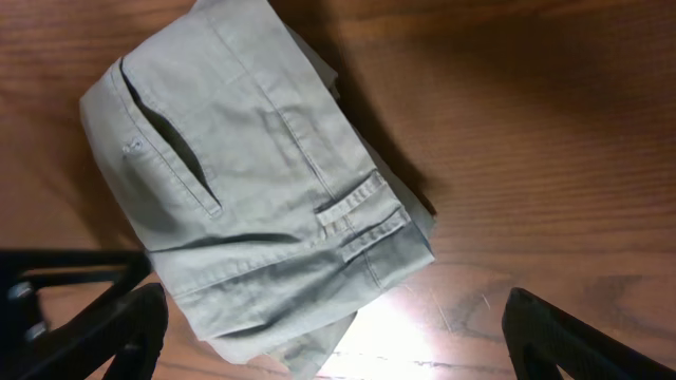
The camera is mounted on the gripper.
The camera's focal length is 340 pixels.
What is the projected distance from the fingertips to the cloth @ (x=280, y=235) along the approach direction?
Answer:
Approximately 0.124 m.
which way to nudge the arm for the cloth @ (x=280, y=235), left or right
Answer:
Left.
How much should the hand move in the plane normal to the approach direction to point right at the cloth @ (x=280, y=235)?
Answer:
0.037 m to the left, 0.054 m down.
